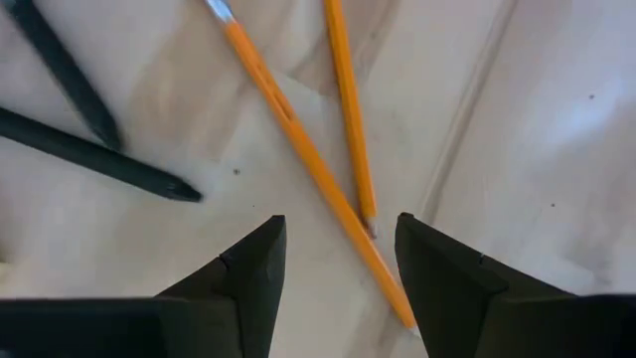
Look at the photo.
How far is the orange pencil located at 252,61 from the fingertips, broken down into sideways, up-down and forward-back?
Left by 3.8 centimeters / up by 5.4 centimeters / forward by 5.5 centimeters
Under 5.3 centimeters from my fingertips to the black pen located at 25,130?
No
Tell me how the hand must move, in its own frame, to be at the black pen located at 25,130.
Left by 11.8 centimeters / up by 3.1 centimeters / forward by 2.1 centimeters
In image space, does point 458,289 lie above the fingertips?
No
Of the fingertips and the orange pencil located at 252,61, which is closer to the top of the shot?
The orange pencil located at 252,61
